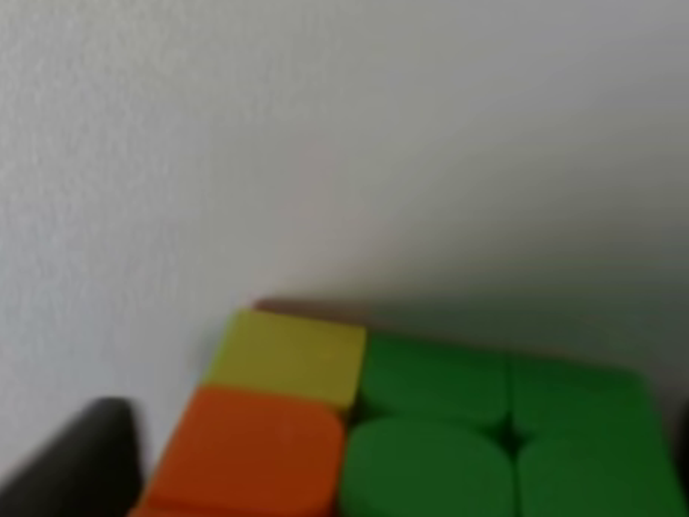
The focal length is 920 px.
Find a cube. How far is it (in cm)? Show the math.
Position in the image: (419, 451)
Endpoints: (345, 464), (514, 492)
Size in pixels = sqrt((514 - 345)^2 + (492 - 464)^2) = 171 px
True size ≈ 1.9 cm
Depth = focal length * true size / size in pixels = 920 * 1.9 / 171 = 10.2 cm
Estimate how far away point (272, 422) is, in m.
0.11
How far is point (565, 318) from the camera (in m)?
0.13
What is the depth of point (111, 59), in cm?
11.9
